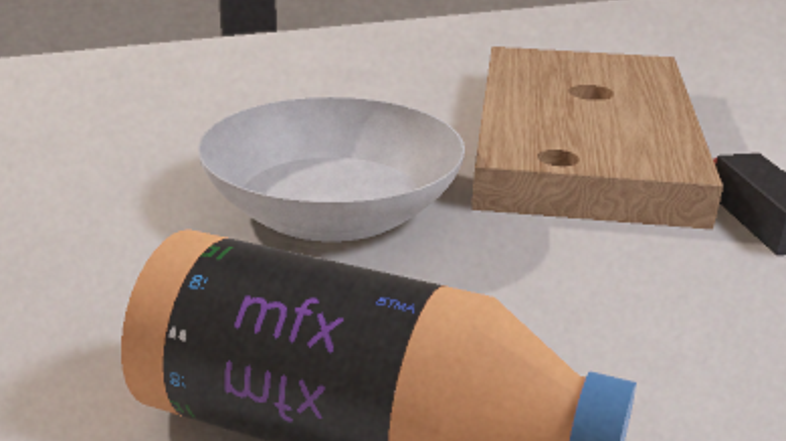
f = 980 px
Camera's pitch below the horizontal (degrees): 27
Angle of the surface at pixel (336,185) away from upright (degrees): 90
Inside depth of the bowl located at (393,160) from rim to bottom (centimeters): 2.5
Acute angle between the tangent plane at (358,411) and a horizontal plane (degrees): 77
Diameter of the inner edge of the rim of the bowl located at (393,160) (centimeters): 11.9
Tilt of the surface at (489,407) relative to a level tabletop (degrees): 62
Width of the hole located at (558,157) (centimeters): 2.0
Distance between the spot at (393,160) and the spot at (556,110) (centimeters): 9.5
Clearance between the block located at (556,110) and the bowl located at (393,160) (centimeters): 0.8
